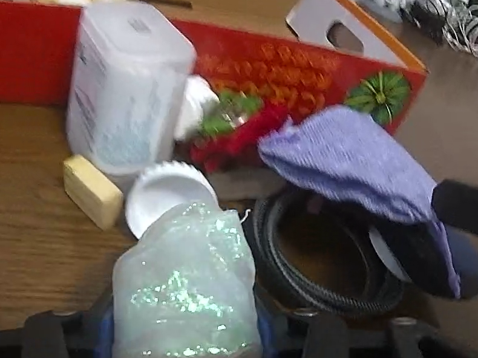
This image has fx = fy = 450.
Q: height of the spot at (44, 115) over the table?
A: Its height is 0 in.
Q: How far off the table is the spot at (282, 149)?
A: Its height is 2 in.
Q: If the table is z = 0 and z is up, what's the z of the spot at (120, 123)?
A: Its height is 2 in.
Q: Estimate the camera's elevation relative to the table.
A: The camera is at 6 in.
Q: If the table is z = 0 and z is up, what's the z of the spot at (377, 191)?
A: It's 2 in up.
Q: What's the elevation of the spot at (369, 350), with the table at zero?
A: It's 3 in up.
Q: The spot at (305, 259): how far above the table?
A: It's 0 in up.
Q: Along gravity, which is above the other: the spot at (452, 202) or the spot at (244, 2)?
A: It's the spot at (452, 202).
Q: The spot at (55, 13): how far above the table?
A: It's 3 in up.
